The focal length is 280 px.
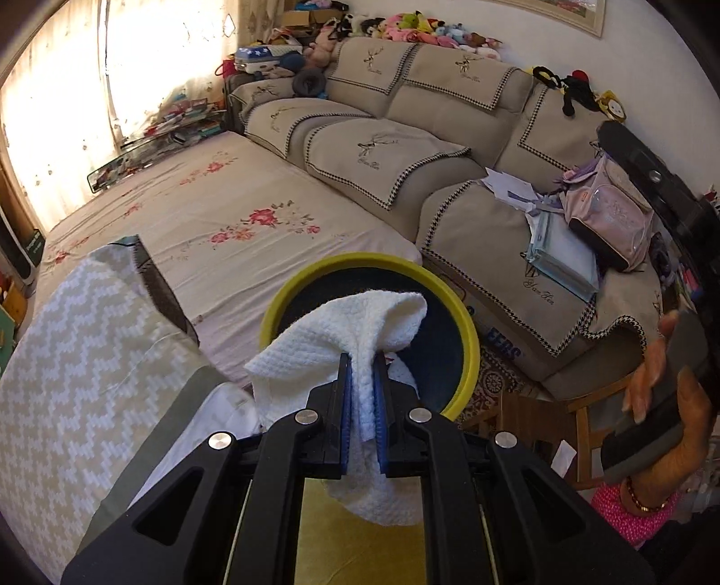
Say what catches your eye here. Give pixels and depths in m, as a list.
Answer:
- yellow-rimmed bin (468, 333): 0.293 m

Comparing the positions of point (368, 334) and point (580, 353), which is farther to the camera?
point (580, 353)

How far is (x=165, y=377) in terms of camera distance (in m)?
0.182

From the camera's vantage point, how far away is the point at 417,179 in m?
0.920

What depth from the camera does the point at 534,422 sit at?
1.888 ft

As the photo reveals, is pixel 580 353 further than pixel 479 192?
No

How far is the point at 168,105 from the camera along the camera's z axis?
1510 millimetres

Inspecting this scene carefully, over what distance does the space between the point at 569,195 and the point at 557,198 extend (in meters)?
0.108

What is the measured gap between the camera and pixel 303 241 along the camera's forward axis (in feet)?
3.394

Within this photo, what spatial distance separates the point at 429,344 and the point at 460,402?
120mm

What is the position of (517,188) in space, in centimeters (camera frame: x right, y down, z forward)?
(62.7, -42.5, 89.9)

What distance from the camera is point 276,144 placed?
1.374m

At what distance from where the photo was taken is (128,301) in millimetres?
211

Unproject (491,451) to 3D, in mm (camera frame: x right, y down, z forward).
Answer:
(37, 42, 61)

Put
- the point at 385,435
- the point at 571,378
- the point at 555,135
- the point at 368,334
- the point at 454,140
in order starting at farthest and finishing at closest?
the point at 454,140 > the point at 555,135 > the point at 571,378 > the point at 368,334 > the point at 385,435

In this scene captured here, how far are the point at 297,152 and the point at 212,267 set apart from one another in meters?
0.779

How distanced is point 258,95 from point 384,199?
133.4cm

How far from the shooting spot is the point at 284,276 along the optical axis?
92.4 cm
